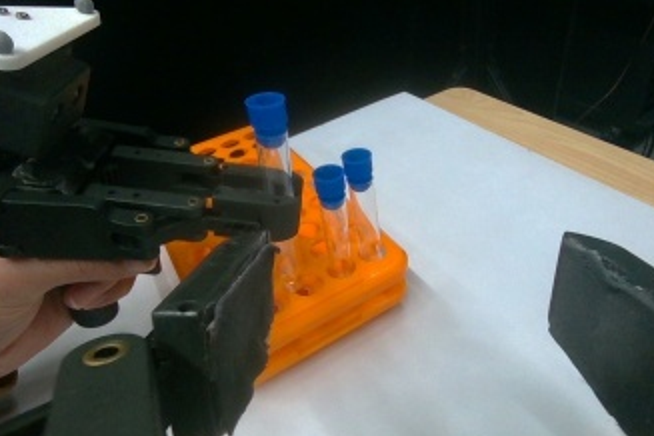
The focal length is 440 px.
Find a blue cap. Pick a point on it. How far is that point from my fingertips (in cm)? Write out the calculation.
Where the fingertips would meet: pixel (403, 262), depth ~ 11.2 cm
Blue cap: pixel (331, 185), depth ~ 21.7 cm
Ahead = object depth - fingertip depth = 21.7 - 11.2 = 10.5 cm
Right of the fingertips ~ -2.8 cm
Down from the fingertips ~ -3.2 cm
Distance = sqrt(ahead**2 + right**2 + down**2) = sqrt(10.5**2 + (-2.8)**2 + (-3.2)**2) = 11.3 cm
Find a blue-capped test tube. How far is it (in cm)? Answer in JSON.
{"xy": [357, 159], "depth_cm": 22.8}
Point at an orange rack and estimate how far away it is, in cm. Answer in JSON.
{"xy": [333, 303], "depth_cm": 24.8}
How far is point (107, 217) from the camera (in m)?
0.174
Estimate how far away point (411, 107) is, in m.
0.527
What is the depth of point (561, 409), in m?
0.235
